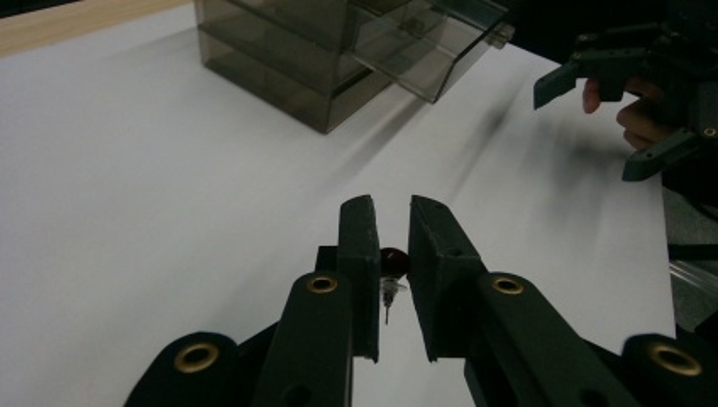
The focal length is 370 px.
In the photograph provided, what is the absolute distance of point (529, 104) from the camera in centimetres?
39.5

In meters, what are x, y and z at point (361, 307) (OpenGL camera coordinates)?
(0.000, -0.022, -0.079)

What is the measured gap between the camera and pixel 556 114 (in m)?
0.392

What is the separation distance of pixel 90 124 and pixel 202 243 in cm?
12.7

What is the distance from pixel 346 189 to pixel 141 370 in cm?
15.7

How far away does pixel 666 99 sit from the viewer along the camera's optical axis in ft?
0.938

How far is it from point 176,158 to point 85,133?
0.063m

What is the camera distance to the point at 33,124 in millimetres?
239

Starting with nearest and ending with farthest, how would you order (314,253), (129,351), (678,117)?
(129,351) < (314,253) < (678,117)

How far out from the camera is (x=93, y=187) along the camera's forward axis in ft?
0.719

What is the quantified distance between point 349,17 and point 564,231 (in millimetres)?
219

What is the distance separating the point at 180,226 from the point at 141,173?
0.050 meters

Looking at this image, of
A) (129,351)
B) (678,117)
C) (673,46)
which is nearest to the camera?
(129,351)

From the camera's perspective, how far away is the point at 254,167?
256 mm

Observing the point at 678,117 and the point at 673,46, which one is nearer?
the point at 673,46

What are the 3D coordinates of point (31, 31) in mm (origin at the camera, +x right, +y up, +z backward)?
(-268, 141, -299)

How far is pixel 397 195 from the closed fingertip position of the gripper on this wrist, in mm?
156

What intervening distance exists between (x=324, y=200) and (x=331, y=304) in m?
0.187

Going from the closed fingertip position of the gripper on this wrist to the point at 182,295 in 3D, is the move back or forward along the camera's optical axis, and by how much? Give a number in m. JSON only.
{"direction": "forward", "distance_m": 0.077}

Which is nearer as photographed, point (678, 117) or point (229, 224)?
point (229, 224)

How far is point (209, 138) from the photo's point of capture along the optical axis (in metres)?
0.265

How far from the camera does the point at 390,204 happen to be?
0.857ft

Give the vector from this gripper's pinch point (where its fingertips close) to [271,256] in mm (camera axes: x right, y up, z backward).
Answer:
(-61, -24, -102)

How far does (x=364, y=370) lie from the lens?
0.610 feet

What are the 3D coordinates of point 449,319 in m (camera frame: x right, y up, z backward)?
(0.019, -0.025, -0.079)

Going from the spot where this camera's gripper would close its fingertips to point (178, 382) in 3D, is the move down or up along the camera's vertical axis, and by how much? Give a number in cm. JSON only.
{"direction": "down", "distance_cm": 1.8}

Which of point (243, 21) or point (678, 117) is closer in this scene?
point (243, 21)
